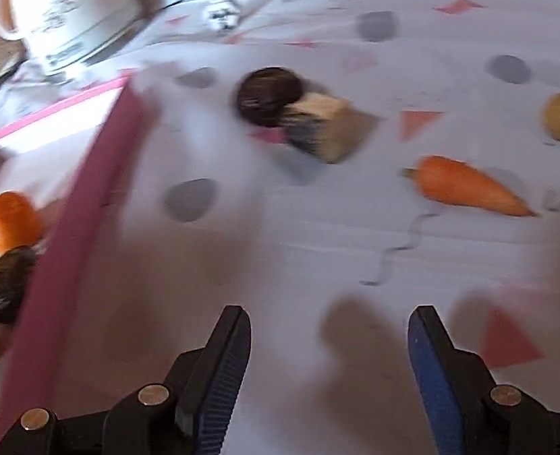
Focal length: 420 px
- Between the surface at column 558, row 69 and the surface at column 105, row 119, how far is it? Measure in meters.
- Straight line: 0.299 meters.
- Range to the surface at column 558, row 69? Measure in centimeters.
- Approximately 21.5 centimeters.
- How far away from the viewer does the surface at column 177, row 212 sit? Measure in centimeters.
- That's 21.4 centimeters.
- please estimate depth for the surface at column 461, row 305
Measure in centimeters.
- Looks like 14.7 centimeters.
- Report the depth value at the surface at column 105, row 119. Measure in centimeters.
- Depth: 24.2 centimeters.
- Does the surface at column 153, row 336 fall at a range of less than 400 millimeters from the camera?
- Yep.
